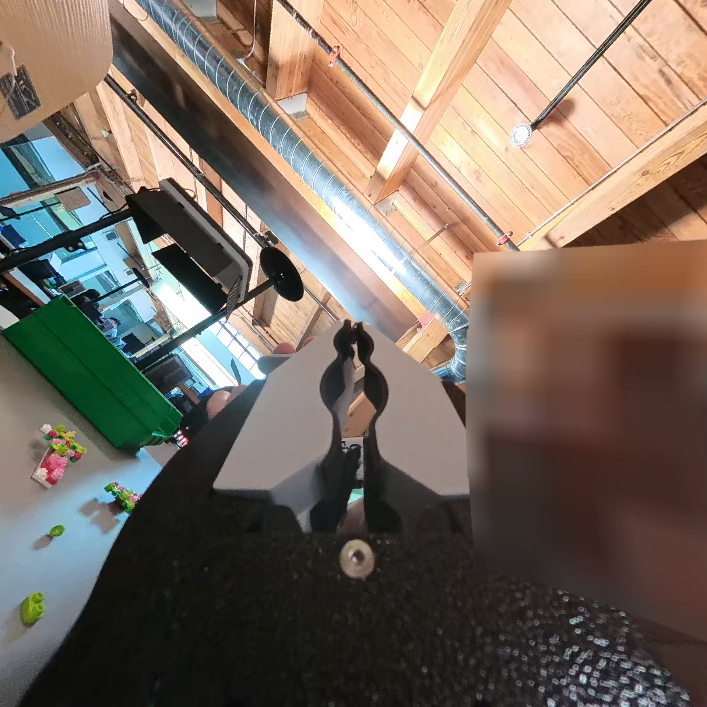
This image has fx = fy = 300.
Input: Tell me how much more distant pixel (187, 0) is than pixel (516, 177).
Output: approximately 1.7 ft
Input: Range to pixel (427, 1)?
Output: approximately 6.1 ft
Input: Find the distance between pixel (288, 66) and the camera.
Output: approximately 8.0 ft
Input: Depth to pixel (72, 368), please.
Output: approximately 1.6 ft
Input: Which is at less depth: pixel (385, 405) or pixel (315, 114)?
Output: pixel (385, 405)
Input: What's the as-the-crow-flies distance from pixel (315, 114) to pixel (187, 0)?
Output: approximately 4.7 ft
